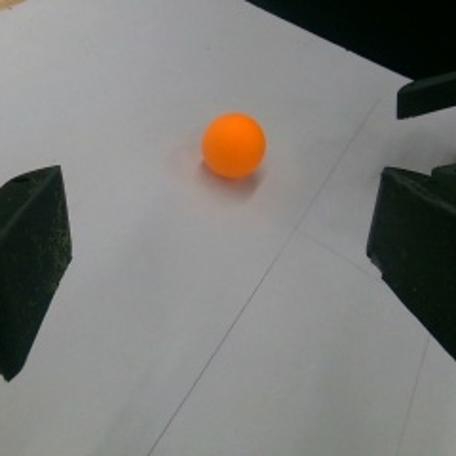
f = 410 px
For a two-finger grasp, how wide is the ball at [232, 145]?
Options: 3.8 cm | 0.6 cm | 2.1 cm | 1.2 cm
3.8 cm
